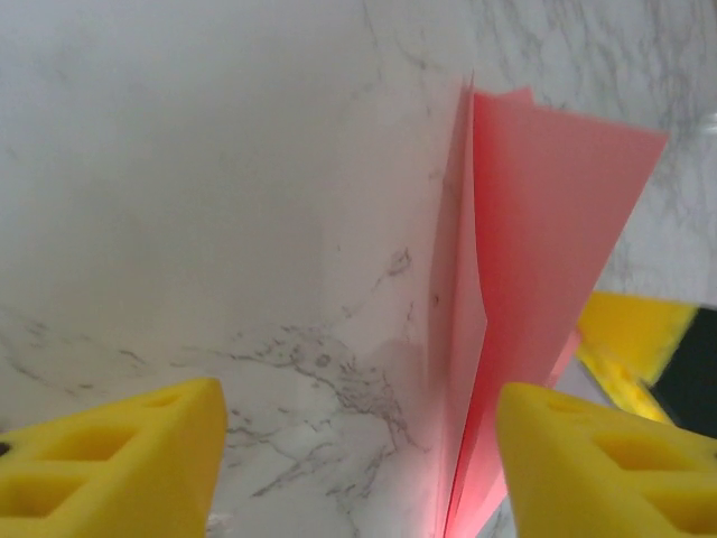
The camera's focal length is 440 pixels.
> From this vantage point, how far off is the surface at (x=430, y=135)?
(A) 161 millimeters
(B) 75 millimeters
A
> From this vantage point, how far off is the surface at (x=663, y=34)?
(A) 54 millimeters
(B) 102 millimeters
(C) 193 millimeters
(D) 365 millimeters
D
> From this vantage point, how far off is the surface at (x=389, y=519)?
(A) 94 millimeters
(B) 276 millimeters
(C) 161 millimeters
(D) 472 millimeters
C
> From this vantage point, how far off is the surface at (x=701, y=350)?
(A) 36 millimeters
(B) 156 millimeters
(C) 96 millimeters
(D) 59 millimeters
B
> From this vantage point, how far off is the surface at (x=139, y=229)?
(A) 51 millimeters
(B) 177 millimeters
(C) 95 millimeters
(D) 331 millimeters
C
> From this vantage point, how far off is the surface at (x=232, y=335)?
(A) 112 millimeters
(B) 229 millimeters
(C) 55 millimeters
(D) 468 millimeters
A
